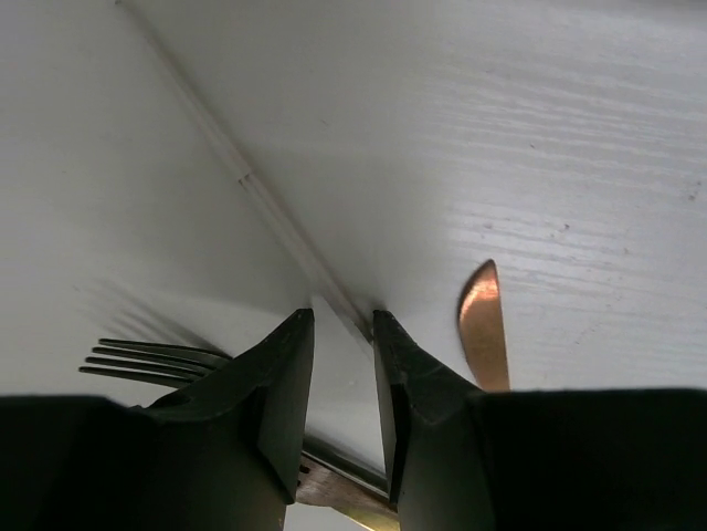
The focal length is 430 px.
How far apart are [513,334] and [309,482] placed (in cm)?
12.0

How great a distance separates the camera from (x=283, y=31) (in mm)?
106

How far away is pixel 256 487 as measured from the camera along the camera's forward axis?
74mm

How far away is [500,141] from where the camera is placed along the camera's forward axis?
11.5cm

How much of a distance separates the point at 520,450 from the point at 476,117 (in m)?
0.10

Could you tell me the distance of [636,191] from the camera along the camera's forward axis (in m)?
0.12

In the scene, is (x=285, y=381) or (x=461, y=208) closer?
(x=285, y=381)

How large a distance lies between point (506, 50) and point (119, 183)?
0.377 ft

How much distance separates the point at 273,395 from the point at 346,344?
7.4cm

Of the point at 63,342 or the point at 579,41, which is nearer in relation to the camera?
the point at 579,41

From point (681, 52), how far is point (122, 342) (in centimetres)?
19.6

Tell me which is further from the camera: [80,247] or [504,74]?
[80,247]

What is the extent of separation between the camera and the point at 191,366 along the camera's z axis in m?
0.17

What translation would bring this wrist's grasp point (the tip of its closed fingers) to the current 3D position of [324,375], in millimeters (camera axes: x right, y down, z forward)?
(-7, 24, 18)

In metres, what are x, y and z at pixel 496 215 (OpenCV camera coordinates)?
(0.041, -0.017, 0.127)

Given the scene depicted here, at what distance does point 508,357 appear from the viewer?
15.5 centimetres

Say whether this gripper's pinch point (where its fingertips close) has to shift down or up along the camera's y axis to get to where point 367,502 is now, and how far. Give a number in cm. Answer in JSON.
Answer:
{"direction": "down", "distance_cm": 9.5}

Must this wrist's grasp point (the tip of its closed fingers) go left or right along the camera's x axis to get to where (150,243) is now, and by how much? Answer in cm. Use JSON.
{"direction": "left", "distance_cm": 6.2}

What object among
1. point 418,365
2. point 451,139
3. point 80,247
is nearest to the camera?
point 418,365

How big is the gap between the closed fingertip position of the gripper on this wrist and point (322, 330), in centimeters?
1.0

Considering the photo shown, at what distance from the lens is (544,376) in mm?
158

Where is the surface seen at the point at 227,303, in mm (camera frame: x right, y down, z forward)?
(-46, 11, 152)

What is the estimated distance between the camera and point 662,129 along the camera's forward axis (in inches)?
4.34

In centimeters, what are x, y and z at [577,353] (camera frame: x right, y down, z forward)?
(7.8, 2.9, 15.1)

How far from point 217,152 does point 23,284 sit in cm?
9.5

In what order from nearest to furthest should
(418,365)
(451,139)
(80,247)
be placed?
(418,365), (451,139), (80,247)

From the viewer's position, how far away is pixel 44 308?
0.16m
